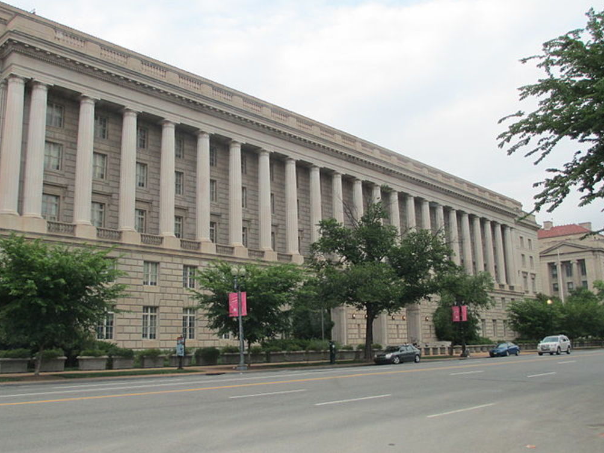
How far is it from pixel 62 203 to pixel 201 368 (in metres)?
16.3

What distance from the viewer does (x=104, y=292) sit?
28198mm

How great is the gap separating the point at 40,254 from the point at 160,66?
966 inches

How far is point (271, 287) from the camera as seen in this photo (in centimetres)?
3610

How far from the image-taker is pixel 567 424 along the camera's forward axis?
1207 cm

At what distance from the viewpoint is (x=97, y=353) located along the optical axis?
32685 mm

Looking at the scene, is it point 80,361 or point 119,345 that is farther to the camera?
point 119,345

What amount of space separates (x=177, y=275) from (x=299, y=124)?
21.7 metres

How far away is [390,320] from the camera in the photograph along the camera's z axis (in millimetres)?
63661

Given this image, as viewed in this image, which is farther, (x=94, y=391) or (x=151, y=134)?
(x=151, y=134)

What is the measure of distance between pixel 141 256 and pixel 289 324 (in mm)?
11868

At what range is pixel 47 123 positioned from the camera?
136 feet

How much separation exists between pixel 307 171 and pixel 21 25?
1172 inches

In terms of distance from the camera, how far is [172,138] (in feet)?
151

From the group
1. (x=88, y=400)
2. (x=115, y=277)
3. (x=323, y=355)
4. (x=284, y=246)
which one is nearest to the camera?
(x=88, y=400)

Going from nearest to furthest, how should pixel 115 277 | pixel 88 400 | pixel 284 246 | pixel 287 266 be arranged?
pixel 88 400
pixel 115 277
pixel 287 266
pixel 284 246

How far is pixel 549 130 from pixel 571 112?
137 cm

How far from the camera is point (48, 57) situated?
3946cm

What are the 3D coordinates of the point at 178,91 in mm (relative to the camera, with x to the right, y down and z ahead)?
(-9697, -10612, 46415)

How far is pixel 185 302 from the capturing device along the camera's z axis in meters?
43.7

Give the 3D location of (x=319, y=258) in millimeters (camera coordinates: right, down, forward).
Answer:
(1362, 2588, 47124)

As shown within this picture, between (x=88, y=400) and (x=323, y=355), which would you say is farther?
(x=323, y=355)

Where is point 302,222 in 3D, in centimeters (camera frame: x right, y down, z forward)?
(8, -35, 5853)
